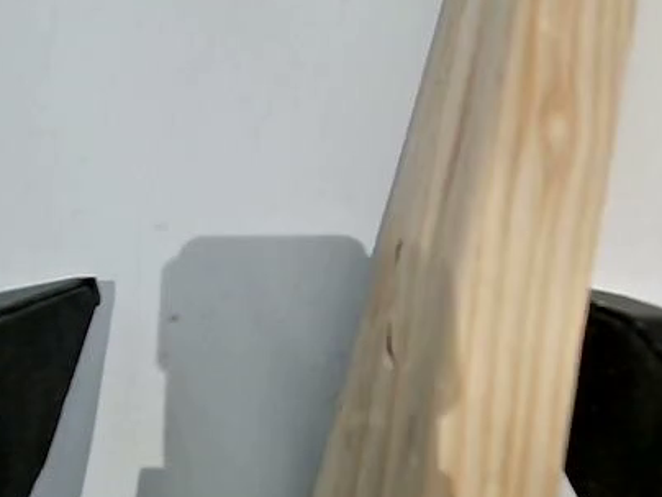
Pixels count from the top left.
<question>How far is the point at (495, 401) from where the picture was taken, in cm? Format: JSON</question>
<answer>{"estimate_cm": 6.1}</answer>
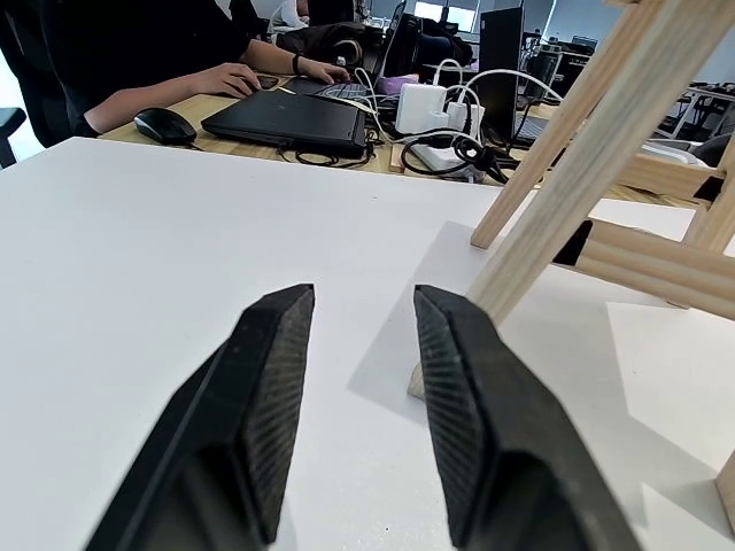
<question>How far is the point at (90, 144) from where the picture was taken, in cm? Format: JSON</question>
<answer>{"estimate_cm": 44.0}</answer>
